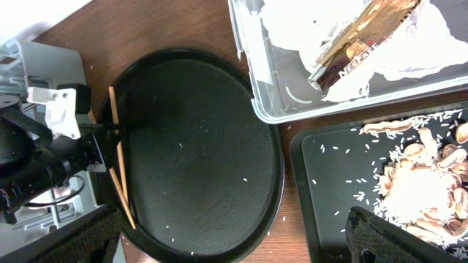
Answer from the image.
What distance along the pointing axis separates the jaws from the shallow black tray at <330, 167>?
(A) 0.19 m
(B) 0.13 m
(A) 0.19 m

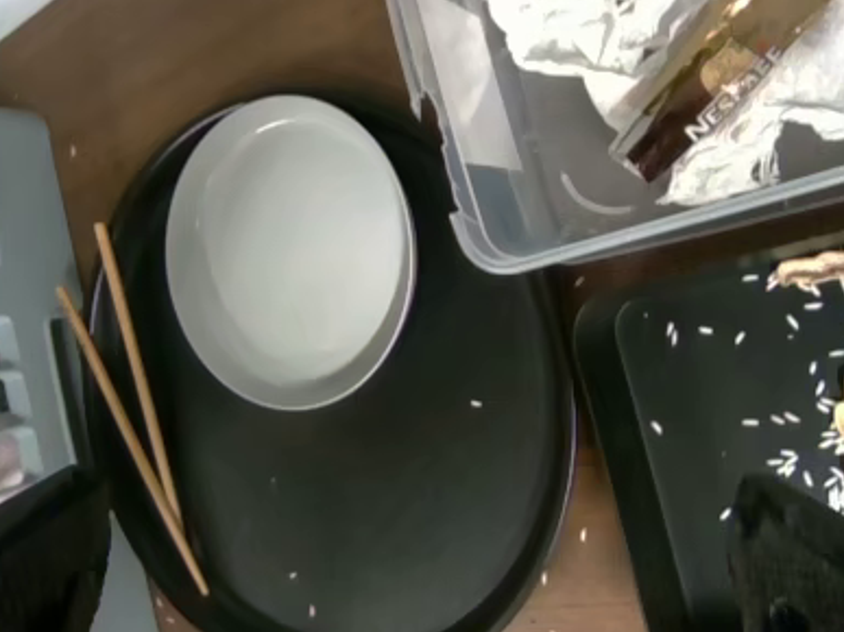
What distance along the pointing axis separates the jaws from the shallow black tray at <374, 506>?
(A) 0.10 m
(B) 0.16 m
(C) 0.24 m
(D) 0.38 m
(C) 0.24 m

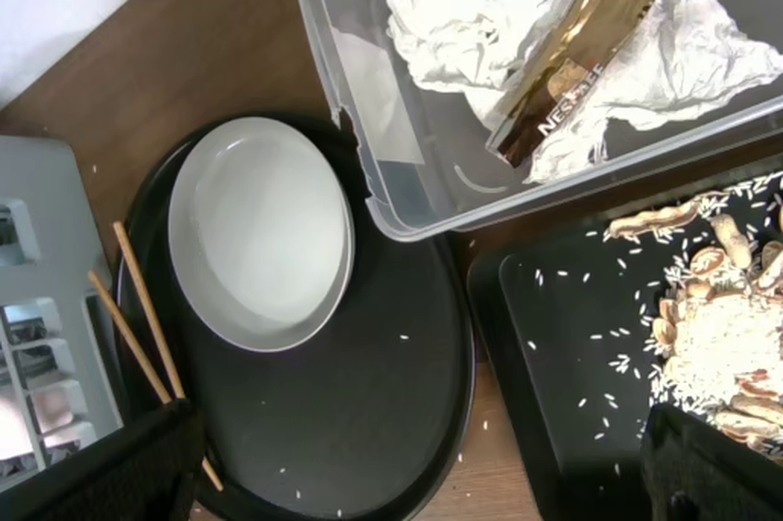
What distance along the pointing axis separates the jaws from the bowl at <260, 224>?
(A) 0.31 m
(B) 0.22 m
(A) 0.31 m

